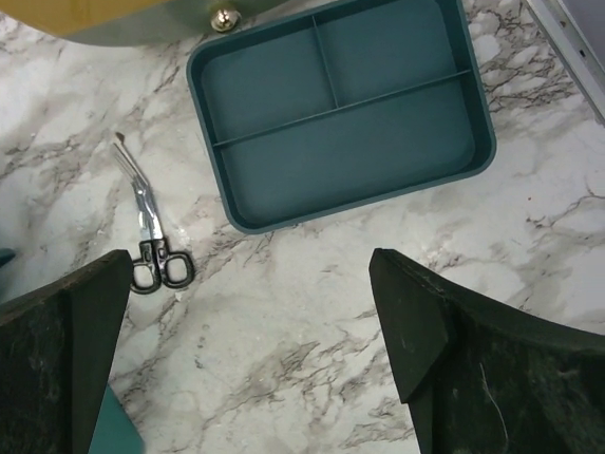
Input: What's the lateral misalignment of the scissors located at x=157, y=257 relative to the jaws (mm)?
Output: left by 90
Input: Robot self-check: advance 50 millimetres in gripper direction; still short of the scissors located at x=157, y=257? (Y/N)
Output: Y.
